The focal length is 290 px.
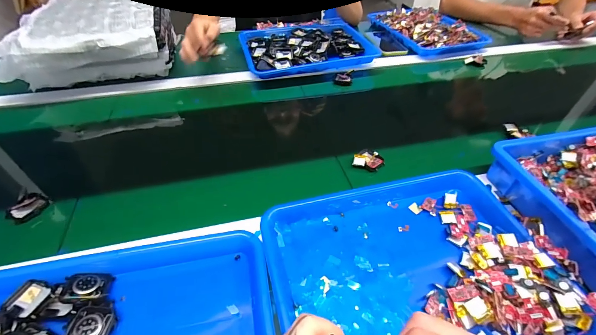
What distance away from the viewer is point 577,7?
94.2 cm

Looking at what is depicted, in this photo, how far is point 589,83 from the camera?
1.041 m

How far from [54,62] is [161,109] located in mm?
214

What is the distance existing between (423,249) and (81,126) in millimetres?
746

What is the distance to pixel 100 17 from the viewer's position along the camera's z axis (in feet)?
2.001

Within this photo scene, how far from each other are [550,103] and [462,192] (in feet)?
3.664

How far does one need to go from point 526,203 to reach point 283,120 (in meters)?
0.889

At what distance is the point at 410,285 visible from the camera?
34.2 cm

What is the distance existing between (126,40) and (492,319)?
74.4cm

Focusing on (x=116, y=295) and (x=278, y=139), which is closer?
(x=116, y=295)

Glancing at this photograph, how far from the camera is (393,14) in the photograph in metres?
0.899

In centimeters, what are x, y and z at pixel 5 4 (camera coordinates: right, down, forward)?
(-150.2, -83.9, 147.4)

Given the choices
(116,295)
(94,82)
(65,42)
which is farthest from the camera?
(94,82)

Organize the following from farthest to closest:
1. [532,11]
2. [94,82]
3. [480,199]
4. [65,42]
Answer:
1. [532,11]
2. [94,82]
3. [65,42]
4. [480,199]

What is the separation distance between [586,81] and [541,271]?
114.5cm

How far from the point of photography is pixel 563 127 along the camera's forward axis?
1.174 m

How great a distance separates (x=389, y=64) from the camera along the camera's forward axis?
756 mm

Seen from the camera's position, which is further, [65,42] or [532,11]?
[532,11]

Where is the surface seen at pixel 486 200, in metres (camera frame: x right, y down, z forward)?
(0.271, 0.047, 0.413)

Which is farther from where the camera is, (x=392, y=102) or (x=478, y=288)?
(x=392, y=102)

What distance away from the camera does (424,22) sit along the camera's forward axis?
0.848 meters

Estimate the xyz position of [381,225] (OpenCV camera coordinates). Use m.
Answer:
(0.116, 0.081, 0.399)

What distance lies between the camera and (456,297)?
32.3 cm
